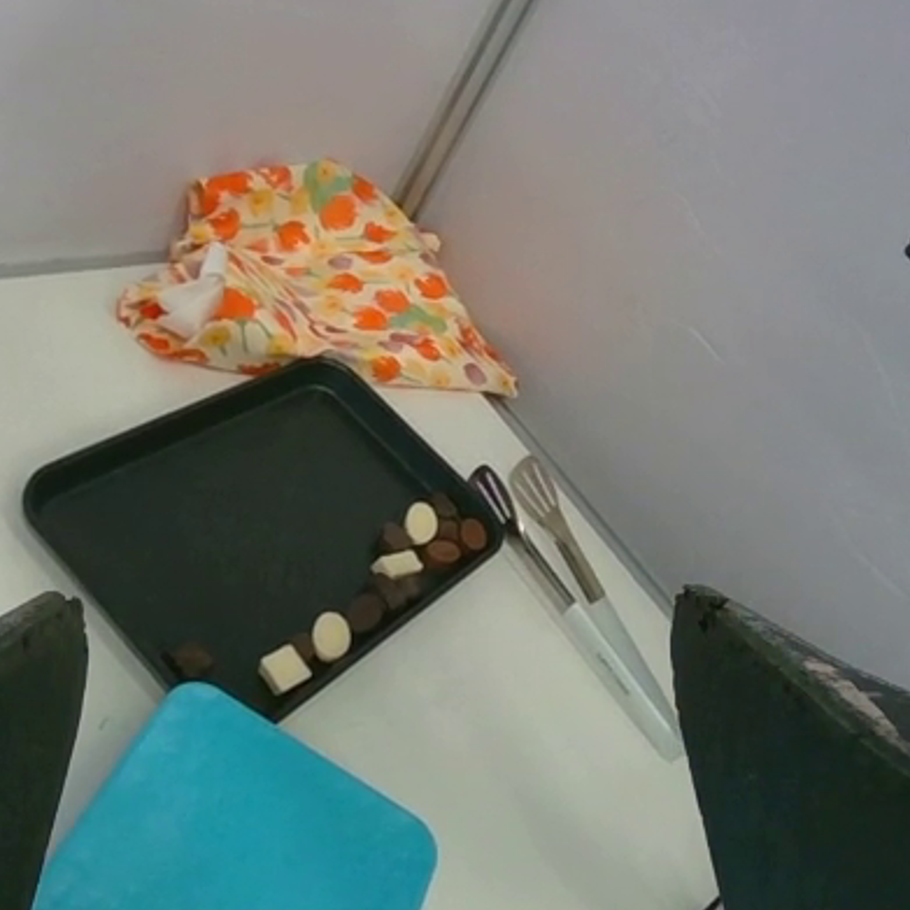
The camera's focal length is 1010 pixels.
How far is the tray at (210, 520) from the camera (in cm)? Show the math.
Real size ≈ 24.0 cm
Opposite edges: (174, 412), (368, 653)
Apparent size = sqrt((368 - 174)^2 + (653 - 412)^2) = 309 px
Distance = focal length * real size / apparent size = 1010 * 24.0 / 309 = 78.4 cm
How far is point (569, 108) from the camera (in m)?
0.959
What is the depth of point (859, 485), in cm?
84.6
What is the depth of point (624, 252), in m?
0.955
